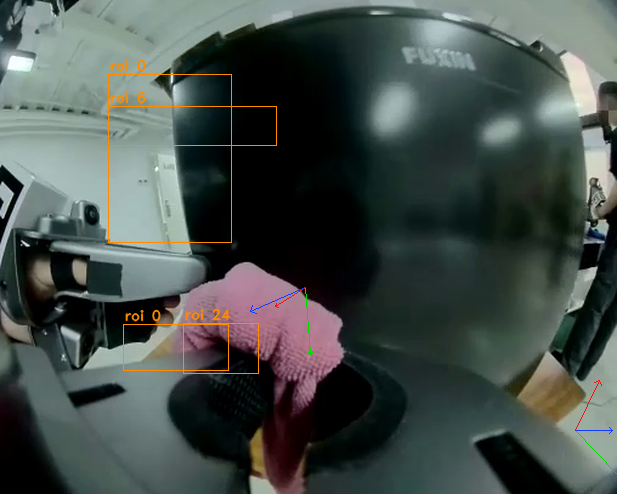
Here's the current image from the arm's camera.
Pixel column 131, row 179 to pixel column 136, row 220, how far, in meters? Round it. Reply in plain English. The vector from pixel column 131, row 179 to pixel column 136, row 220 has a length of 0.7 m.
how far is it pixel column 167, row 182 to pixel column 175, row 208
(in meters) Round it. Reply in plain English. distance from pixel column 167, row 182 to pixel column 175, row 208 is roughly 0.5 m
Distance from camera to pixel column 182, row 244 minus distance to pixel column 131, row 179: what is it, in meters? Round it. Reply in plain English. Along the optical axis, pixel column 182, row 244 lies beyond pixel column 131, row 179 by 1.1 m.
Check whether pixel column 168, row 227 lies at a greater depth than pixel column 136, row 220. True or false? True.
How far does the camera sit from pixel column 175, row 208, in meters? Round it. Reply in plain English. The distance between the camera and pixel column 175, row 208 comes out to 3.0 m.
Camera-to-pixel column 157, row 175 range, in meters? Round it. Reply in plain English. The camera is separated from pixel column 157, row 175 by 2.6 m.
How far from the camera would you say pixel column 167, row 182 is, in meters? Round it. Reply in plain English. Pixel column 167, row 182 lies at roughly 2.8 m from the camera.
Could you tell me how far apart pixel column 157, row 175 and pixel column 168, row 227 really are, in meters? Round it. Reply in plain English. The segment joining pixel column 157, row 175 and pixel column 168, row 227 has a length of 1.0 m.
